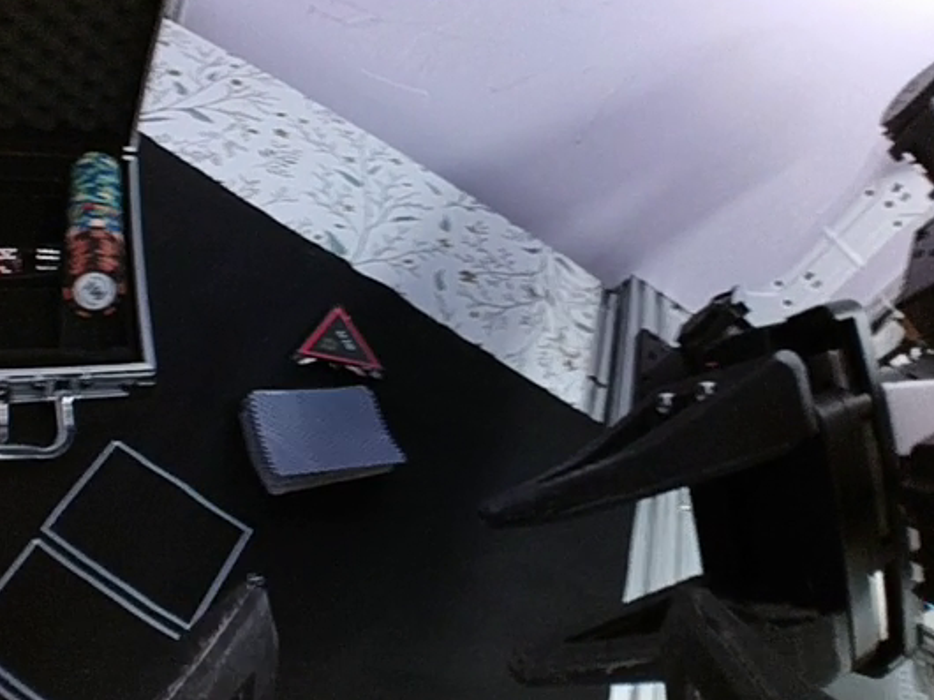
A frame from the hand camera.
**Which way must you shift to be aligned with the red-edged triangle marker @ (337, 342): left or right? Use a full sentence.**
To center on the red-edged triangle marker @ (337, 342), the arm must translate left.

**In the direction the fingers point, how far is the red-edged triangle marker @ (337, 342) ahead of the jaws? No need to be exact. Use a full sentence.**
Counting only the direction the gripper points, the red-edged triangle marker @ (337, 342) is ahead of the jaw tips by 0.32 m.

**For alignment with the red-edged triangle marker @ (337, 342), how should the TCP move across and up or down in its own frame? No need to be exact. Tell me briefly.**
It's 0.10 m left and 0.11 m down.

